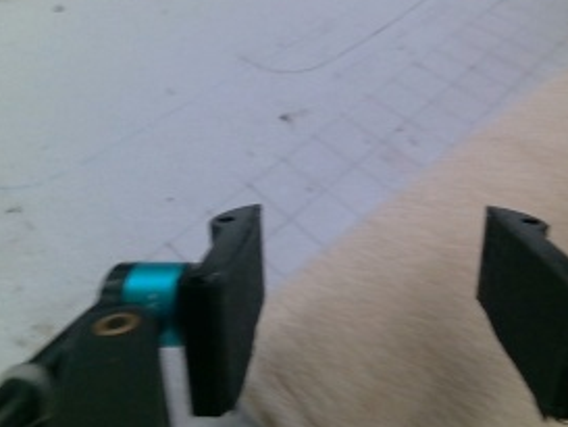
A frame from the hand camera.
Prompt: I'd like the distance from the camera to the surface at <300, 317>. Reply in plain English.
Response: Maybe 13.2 centimetres.

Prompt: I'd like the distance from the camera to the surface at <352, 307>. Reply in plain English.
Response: Maybe 13.4 centimetres.

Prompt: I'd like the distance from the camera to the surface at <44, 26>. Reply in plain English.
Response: Maybe 25.5 centimetres.

